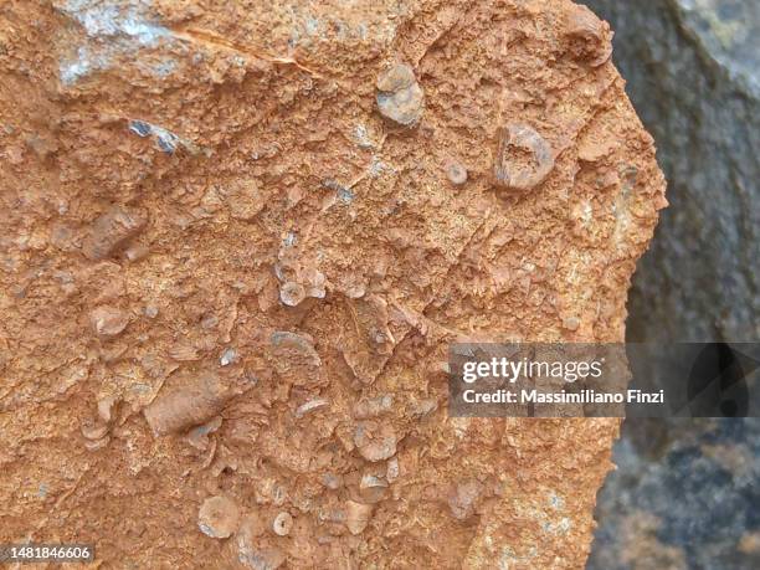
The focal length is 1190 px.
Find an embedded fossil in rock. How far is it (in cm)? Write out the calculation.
Location: (520, 158)
Edges: (518, 123), (524, 190)
Size in the image = √((524 - 518)² + (190 - 123)²) = 67 px
Physical size ≈ 1.1 cm
Distance from the camera = focal length · physical size / size in the image = 1190 · 1.1 / 67 = 19.5 cm
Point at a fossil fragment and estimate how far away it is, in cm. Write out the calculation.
Location: (186, 405)
Edges: (148, 424), (222, 386)
Size in the image = √((222 - 148)² + (424 - 386)²) = 83 px
Physical size ≈ 1.4 cm
Distance from the camera = focal length · physical size / size in the image = 1190 · 1.4 / 83 = 20.1 cm
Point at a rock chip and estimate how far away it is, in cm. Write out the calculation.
Location: (400, 96)
Edges: (393, 66), (409, 126)
Size in the image = √((409 - 393)² + (126 - 66)²) = 62 px
Physical size ≈ 1.0 cm
Distance from the camera = focal length · physical size / size in the image = 1190 · 1.0 / 62 = 19.2 cm
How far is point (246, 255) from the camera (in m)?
0.200
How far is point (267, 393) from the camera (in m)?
0.205
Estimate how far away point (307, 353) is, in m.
0.202
